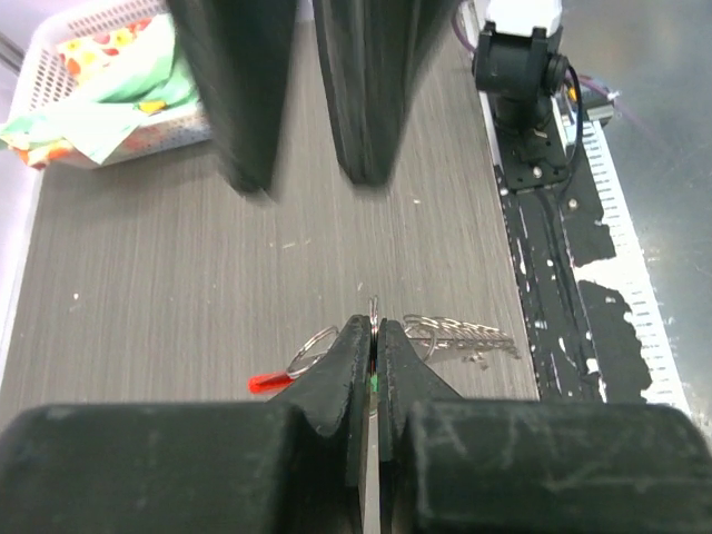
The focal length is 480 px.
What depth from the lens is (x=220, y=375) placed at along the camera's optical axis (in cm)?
58.4

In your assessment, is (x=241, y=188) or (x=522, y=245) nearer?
(x=241, y=188)

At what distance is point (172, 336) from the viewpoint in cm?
62.4

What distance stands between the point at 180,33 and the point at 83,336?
0.681 meters

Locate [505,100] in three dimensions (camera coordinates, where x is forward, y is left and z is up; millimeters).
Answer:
(528, -167, 185)

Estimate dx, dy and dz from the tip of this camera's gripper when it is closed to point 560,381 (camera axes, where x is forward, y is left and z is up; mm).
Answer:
(317, -198, -95)

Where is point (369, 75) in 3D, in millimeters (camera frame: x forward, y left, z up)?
(86, -3, 34)

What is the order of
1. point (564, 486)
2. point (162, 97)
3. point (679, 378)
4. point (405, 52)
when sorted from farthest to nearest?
1. point (162, 97)
2. point (679, 378)
3. point (405, 52)
4. point (564, 486)

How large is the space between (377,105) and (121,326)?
0.657 metres

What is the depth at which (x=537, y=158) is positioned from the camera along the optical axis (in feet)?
1.785

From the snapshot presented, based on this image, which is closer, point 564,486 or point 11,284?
point 564,486

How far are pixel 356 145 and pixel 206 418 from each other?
0.217 ft

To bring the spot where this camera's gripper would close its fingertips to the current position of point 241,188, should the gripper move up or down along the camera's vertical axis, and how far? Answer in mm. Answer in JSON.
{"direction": "up", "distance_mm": 35}

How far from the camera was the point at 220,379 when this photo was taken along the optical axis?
1.911 feet

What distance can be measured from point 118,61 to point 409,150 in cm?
39.5

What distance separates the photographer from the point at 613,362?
45.4cm

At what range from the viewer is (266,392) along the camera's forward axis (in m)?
0.556

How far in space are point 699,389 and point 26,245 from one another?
90.8 centimetres

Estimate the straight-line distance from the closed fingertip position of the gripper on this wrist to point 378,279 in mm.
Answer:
416

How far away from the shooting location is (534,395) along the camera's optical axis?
471mm

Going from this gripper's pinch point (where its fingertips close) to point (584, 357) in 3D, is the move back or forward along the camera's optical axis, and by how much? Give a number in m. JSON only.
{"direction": "forward", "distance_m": 0.317}

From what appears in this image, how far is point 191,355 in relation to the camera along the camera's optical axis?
60.6 centimetres

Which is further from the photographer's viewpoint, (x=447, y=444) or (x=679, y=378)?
(x=679, y=378)

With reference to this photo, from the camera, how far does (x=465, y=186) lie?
0.572 m

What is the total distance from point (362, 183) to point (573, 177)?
1.668 ft

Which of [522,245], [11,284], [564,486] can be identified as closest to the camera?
[564,486]

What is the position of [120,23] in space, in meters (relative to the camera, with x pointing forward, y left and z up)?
(0.763, 0.366, 0.379)
